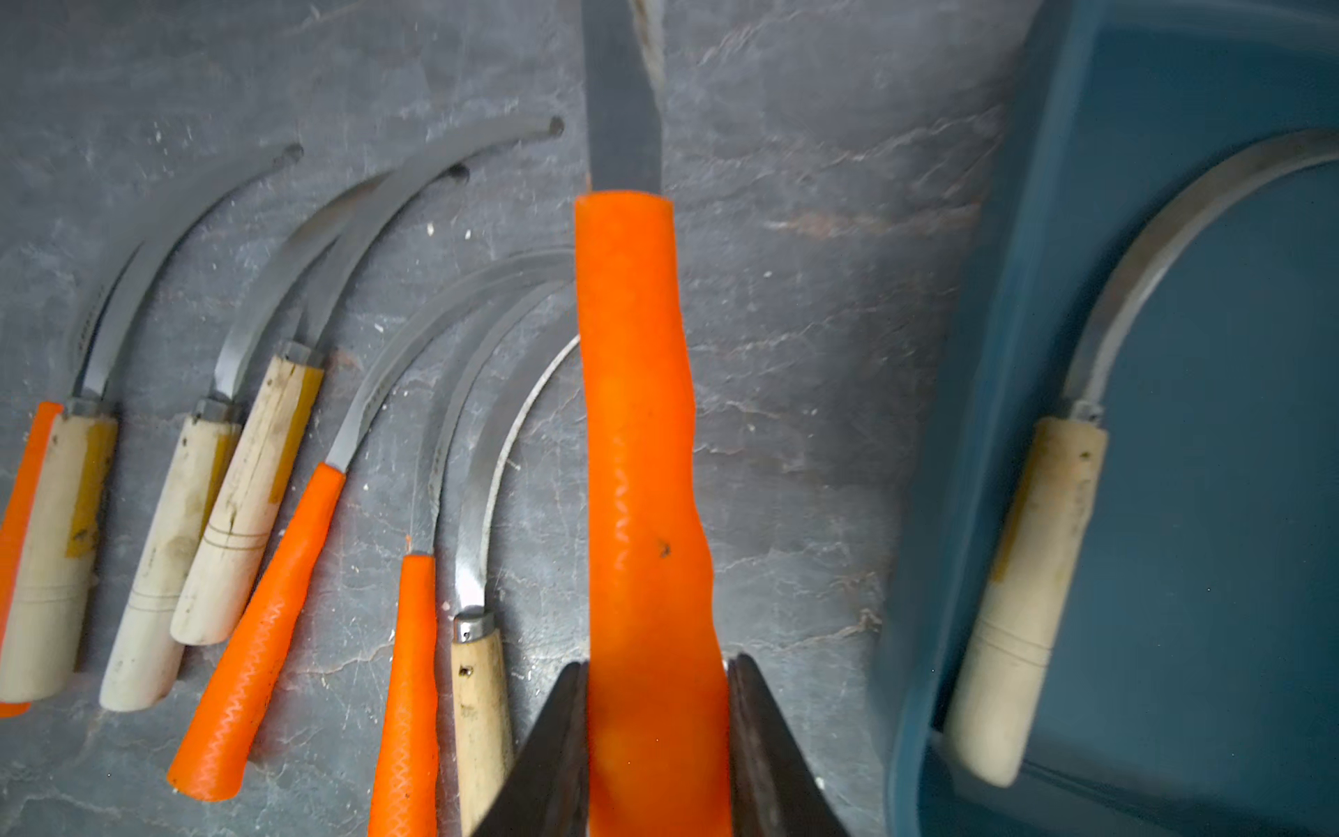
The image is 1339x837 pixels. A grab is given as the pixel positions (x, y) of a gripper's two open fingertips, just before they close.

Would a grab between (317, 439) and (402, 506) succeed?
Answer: No

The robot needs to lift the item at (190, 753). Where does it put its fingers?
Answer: [[205, 670], [294, 733]]

